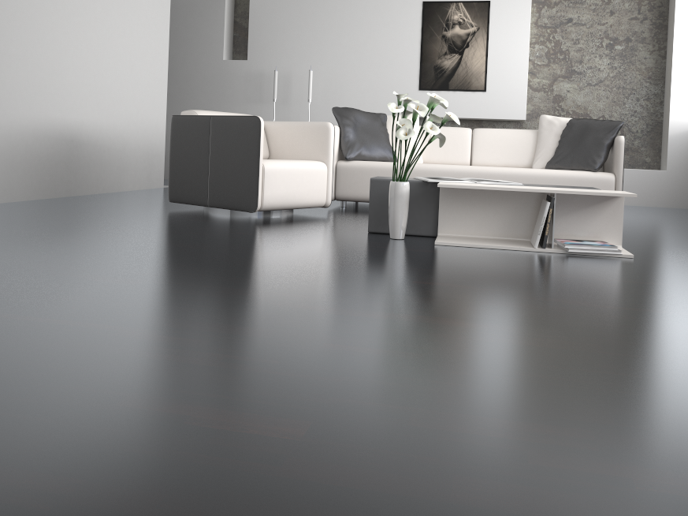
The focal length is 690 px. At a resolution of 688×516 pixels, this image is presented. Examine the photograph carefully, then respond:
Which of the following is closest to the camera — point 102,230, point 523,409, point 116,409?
point 116,409

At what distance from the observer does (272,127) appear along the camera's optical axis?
5.14m

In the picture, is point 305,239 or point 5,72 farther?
point 5,72

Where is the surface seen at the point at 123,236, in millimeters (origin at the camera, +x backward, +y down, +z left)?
(-3424, -108, 1087)

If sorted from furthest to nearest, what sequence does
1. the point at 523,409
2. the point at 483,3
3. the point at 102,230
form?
the point at 483,3 > the point at 102,230 > the point at 523,409

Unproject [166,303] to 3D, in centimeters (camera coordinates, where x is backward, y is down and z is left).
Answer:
(-208, 13, 52)

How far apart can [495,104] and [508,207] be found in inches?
160

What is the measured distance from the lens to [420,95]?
7.68 meters

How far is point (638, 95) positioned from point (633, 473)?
7.21 m

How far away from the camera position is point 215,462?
3.58ft

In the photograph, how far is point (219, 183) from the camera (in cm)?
452

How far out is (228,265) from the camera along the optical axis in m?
2.75

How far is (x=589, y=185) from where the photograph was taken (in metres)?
5.17

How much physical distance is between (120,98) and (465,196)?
11.9 ft

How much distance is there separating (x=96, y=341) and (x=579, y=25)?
7.17 metres

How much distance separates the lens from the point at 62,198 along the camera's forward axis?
532cm

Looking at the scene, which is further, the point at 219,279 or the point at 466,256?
the point at 466,256

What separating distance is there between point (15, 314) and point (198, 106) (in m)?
6.78

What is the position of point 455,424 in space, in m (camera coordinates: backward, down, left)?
(-1.28, 0.29, -0.20)

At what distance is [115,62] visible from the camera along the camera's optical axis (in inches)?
232

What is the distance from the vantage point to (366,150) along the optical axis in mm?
5589

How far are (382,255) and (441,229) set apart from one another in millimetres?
794

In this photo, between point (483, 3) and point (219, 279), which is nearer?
point (219, 279)
